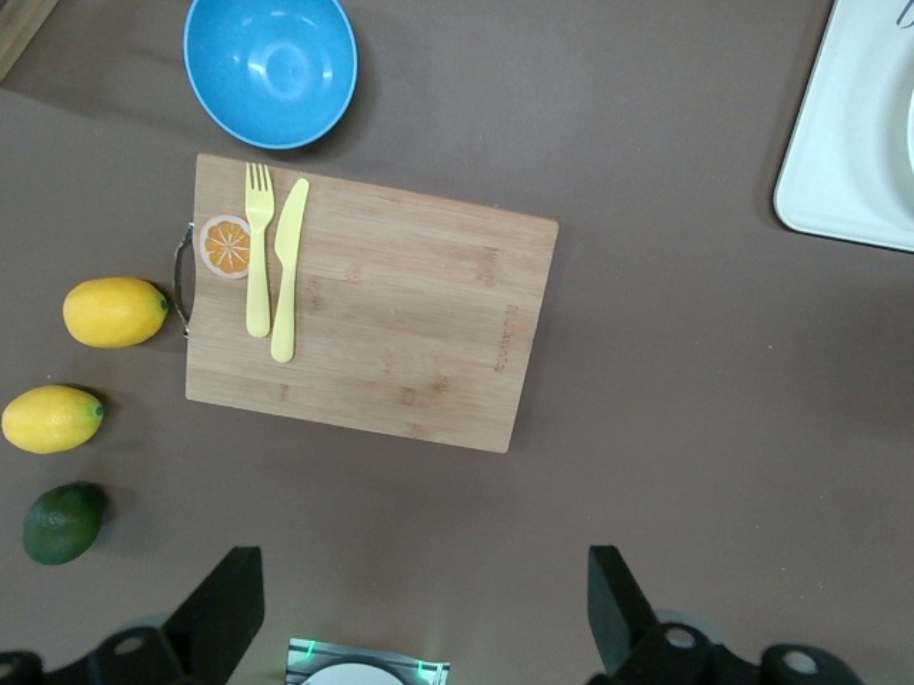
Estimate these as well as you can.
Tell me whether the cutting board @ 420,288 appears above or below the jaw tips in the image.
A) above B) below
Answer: A
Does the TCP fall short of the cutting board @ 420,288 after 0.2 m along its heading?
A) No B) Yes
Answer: B
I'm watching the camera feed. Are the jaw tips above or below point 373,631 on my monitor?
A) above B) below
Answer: A
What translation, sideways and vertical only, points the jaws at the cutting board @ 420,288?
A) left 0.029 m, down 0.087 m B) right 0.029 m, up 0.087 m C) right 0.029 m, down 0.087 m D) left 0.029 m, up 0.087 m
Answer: D
